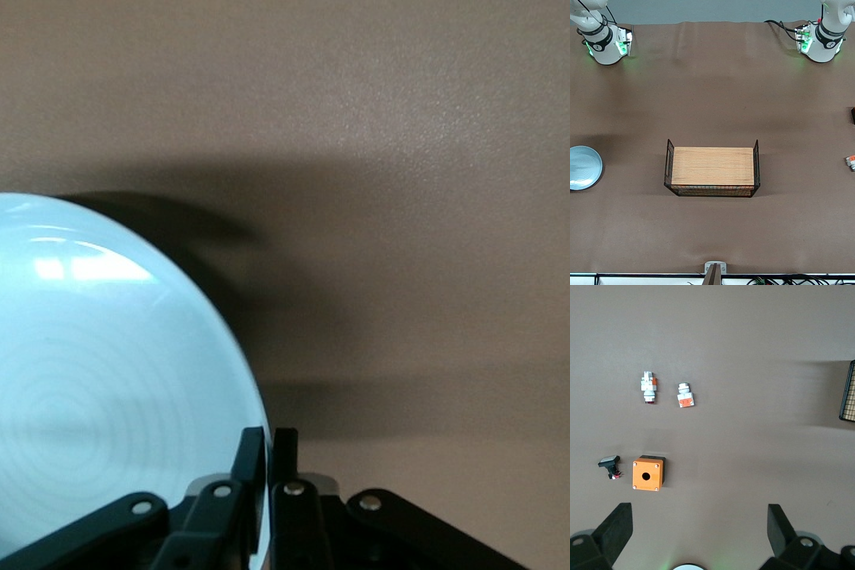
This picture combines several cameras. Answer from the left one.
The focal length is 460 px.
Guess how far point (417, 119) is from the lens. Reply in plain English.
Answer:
Depth: 16 centimeters.
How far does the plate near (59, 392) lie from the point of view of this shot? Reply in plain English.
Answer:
I'd say 17 centimeters.
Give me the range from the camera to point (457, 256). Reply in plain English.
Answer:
Close to 17 centimeters.
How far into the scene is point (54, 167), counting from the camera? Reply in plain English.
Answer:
That's 17 centimeters.
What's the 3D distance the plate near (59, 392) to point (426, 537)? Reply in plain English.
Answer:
approx 14 centimeters
